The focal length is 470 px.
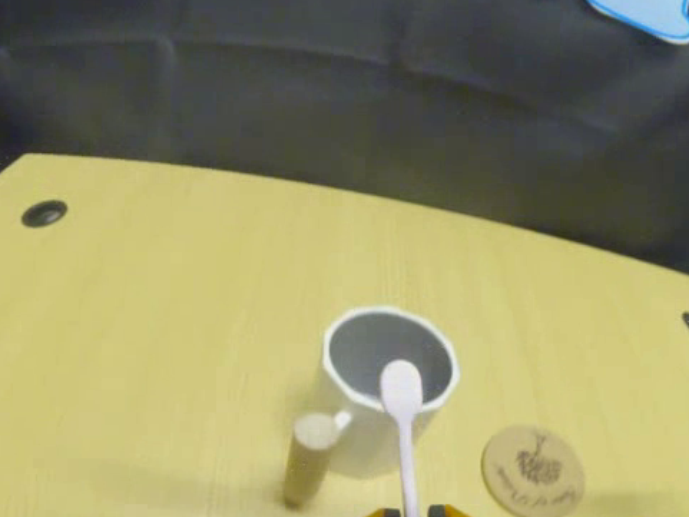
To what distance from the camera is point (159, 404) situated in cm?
29.9

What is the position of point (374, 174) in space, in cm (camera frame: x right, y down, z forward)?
(3.7, -12.6, 58.2)

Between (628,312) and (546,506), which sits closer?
(546,506)

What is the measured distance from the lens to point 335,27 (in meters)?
0.480

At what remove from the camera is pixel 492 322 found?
451 mm

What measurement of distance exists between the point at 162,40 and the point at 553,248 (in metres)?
0.631

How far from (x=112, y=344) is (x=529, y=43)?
1.841ft

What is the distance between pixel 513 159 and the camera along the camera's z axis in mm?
542

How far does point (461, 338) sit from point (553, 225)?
10.79 inches

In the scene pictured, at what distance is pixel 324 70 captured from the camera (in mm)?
513

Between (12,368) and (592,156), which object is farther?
(592,156)

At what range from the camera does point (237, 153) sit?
590 mm

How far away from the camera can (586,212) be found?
562mm

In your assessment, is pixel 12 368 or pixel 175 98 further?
pixel 175 98

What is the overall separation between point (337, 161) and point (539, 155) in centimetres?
26.1

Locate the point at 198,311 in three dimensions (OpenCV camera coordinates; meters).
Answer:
(-0.131, 0.050, 0.389)

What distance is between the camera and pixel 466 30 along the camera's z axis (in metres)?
0.460

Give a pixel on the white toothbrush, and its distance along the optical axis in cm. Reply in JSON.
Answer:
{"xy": [404, 437], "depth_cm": 14.8}
